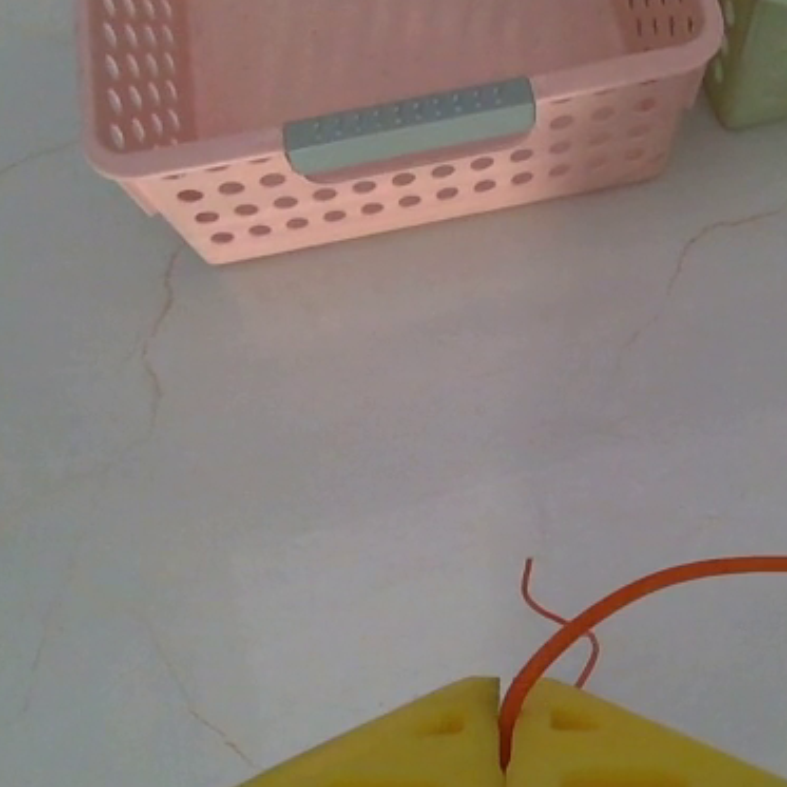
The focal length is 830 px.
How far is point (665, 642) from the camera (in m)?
0.283
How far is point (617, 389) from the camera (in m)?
0.313
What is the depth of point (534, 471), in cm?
30.5
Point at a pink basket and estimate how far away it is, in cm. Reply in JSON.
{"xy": [309, 77], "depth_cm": 36.3}
